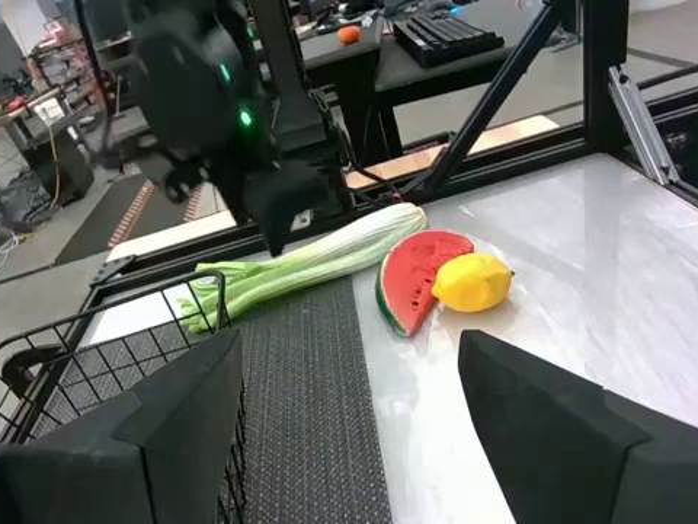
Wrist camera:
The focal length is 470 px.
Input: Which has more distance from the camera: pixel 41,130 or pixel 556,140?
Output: Pixel 41,130.
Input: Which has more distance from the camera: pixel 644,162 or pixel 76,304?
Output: Pixel 76,304.
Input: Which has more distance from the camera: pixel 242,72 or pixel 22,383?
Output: Pixel 22,383.
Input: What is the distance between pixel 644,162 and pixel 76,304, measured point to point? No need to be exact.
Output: Approximately 260 centimetres.
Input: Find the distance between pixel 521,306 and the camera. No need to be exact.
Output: Approximately 45 centimetres.
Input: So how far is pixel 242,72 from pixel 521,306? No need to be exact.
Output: Approximately 32 centimetres.
